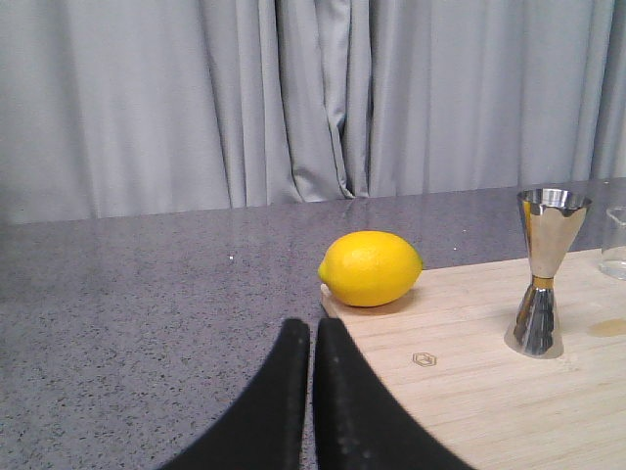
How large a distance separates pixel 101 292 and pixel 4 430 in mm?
193

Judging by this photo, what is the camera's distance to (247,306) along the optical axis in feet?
1.511

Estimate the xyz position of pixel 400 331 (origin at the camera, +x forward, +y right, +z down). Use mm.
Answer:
(384, 69, 92)

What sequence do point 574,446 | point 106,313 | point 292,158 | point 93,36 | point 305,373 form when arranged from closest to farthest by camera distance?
point 305,373 → point 574,446 → point 106,313 → point 93,36 → point 292,158

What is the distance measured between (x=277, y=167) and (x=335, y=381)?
2.246 feet

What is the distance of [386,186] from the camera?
825 millimetres

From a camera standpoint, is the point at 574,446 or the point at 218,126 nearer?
the point at 574,446

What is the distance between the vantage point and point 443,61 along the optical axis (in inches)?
31.93

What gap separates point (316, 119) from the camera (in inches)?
29.13

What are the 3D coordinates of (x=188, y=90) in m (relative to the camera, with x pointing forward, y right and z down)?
(0.693, -0.180, -0.178)

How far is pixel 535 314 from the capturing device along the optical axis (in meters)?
0.353

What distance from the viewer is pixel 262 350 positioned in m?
0.392

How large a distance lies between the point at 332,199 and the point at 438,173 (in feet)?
0.687

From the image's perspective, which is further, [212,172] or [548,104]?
[548,104]

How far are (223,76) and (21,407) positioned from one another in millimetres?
517

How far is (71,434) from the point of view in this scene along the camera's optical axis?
0.307 meters

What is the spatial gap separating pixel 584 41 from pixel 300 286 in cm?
69.2

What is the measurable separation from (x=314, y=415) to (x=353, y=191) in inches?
28.15

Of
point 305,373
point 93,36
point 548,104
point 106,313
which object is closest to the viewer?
point 305,373

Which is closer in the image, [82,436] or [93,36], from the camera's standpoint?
[82,436]

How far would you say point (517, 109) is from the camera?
2.787 ft

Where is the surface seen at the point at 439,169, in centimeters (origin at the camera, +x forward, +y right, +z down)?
(86.6, 22.6, -8.2)

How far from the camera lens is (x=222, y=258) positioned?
0.574 metres
